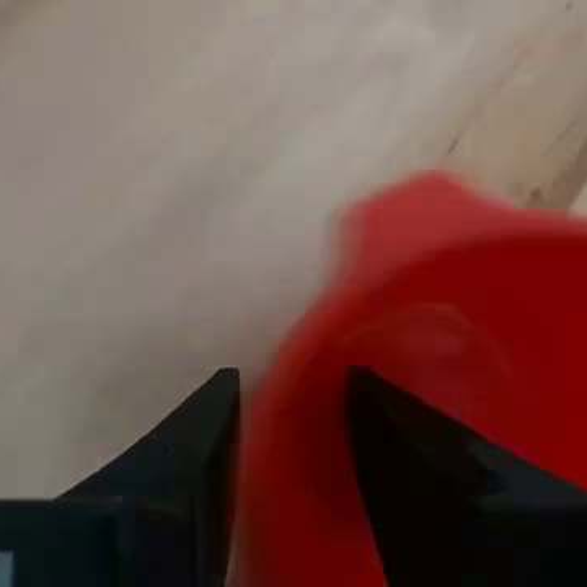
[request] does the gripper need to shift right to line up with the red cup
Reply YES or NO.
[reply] YES.
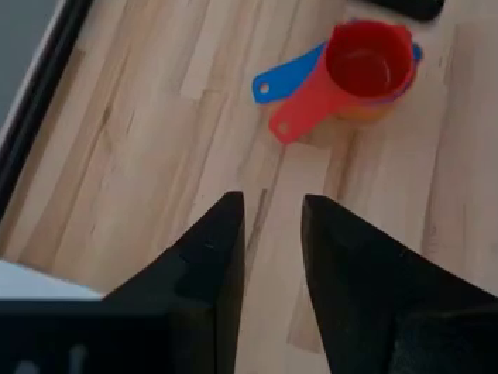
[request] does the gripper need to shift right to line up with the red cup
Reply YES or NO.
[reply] YES.
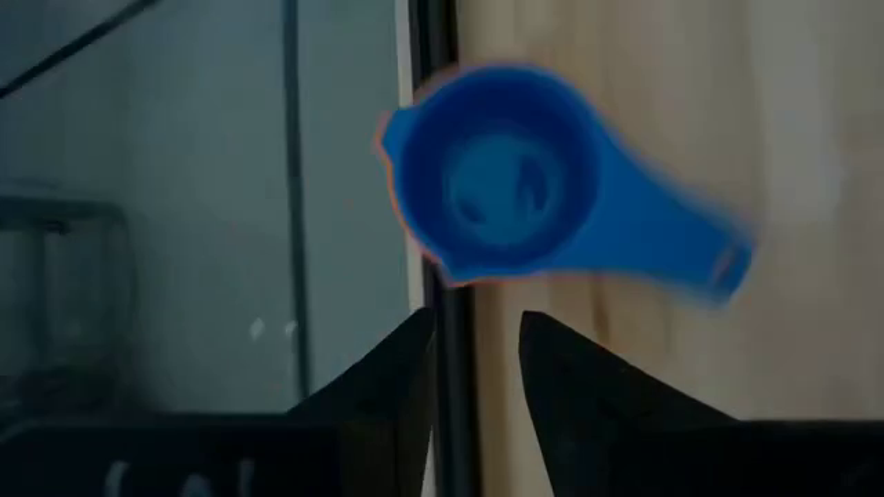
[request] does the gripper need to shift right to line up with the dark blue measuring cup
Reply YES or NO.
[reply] YES.
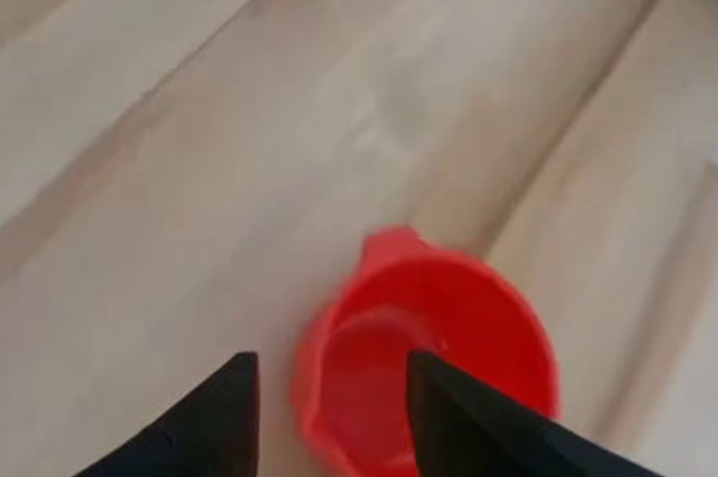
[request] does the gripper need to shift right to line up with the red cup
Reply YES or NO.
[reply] YES.
